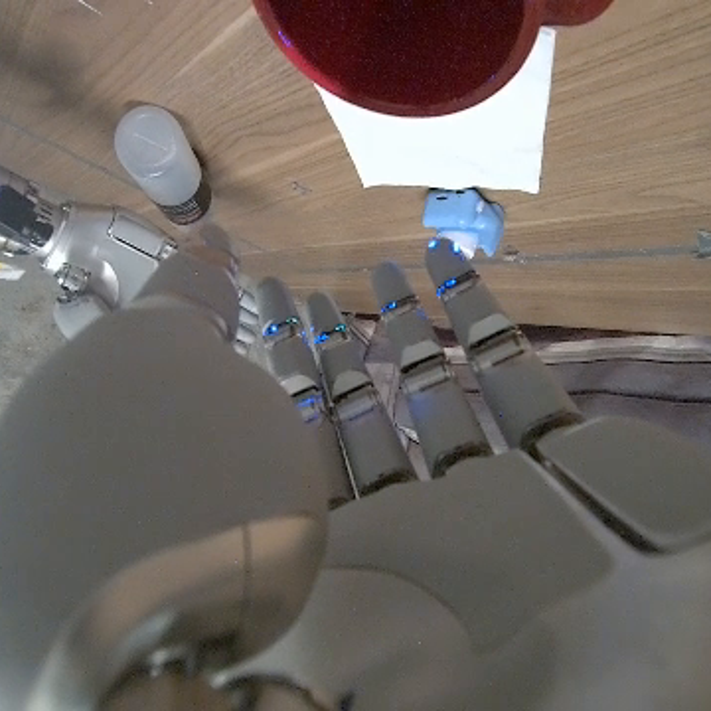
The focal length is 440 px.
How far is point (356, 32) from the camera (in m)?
0.173
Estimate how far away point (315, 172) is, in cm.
42.8
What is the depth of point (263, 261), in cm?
78.8
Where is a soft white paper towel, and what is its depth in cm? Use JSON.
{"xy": [476, 147], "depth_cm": 31.8}
